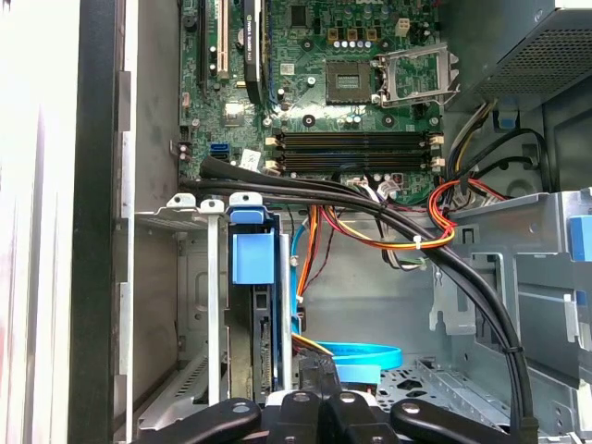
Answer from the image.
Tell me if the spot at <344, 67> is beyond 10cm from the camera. Yep
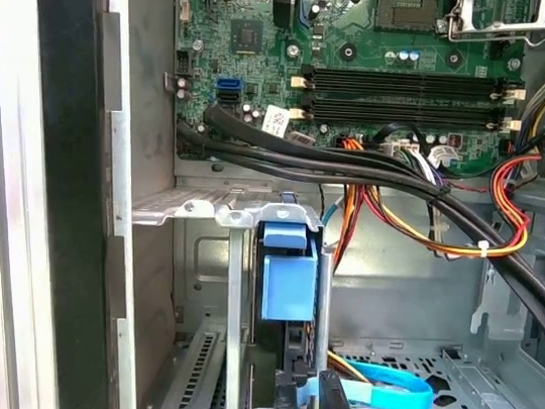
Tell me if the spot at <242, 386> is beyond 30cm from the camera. Nope
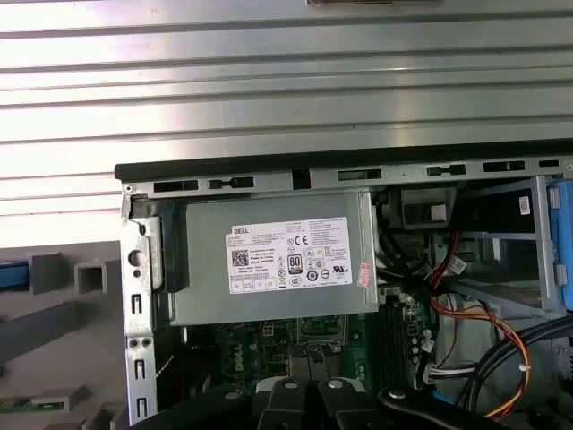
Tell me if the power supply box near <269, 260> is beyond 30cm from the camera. Nope
